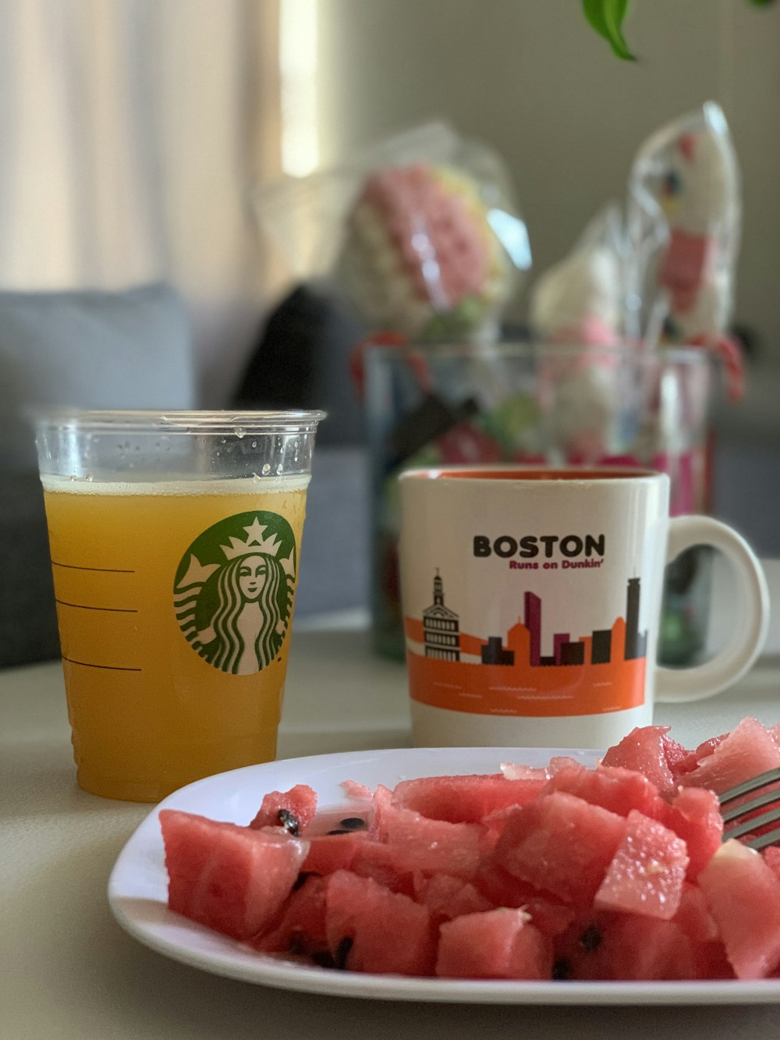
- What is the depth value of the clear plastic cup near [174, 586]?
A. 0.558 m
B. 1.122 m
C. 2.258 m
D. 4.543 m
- A
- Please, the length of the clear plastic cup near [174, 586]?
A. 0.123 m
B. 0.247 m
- A
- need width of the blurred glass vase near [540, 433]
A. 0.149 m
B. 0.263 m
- A
